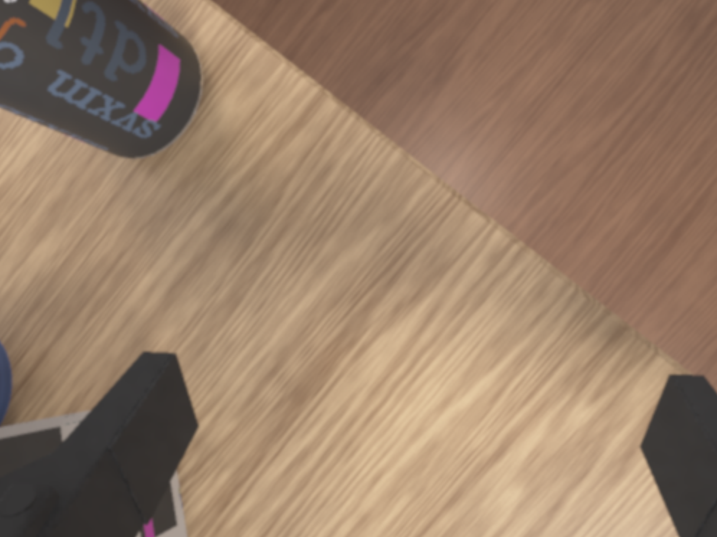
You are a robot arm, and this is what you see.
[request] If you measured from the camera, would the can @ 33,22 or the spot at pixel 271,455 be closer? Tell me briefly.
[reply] The can @ 33,22 is nearer the lens.
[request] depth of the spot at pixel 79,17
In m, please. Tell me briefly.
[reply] Its depth is about 0.141 m.
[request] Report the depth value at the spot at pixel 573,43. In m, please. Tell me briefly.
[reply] It's 0.969 m away.
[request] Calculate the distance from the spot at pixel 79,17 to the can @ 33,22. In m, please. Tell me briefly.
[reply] Just about 0.012 m.
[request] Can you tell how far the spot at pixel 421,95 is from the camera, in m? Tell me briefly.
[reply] The spot at pixel 421,95 sits about 1.077 m away.
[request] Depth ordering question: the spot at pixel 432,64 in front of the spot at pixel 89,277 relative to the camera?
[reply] No
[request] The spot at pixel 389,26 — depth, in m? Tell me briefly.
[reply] Maybe 1.126 m.
